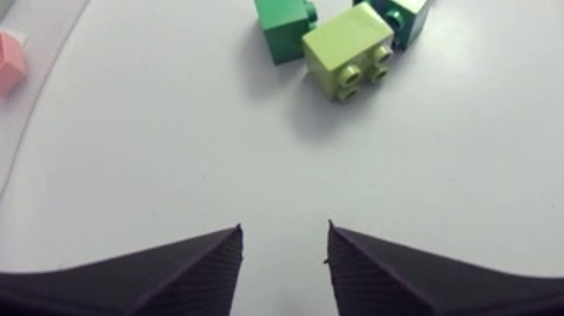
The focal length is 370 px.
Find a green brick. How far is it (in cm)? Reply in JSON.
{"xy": [286, 10], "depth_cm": 14.6}
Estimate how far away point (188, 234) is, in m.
0.157
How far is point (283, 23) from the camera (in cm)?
14.4
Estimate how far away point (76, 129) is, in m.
0.180
